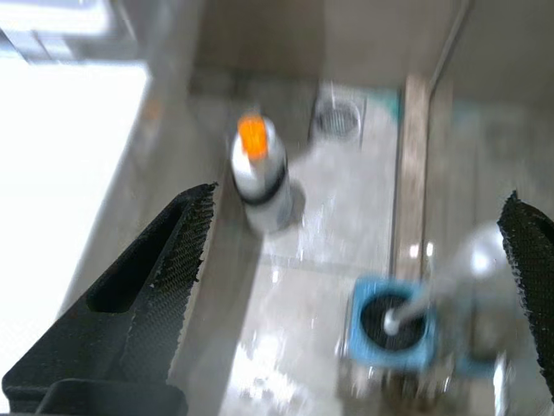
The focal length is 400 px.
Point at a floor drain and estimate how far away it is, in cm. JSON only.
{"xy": [337, 114], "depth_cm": 76.0}
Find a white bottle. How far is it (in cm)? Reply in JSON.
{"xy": [257, 148], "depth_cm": 43.3}
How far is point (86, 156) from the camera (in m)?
0.276
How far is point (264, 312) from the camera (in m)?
0.640
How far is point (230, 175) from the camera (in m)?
0.717
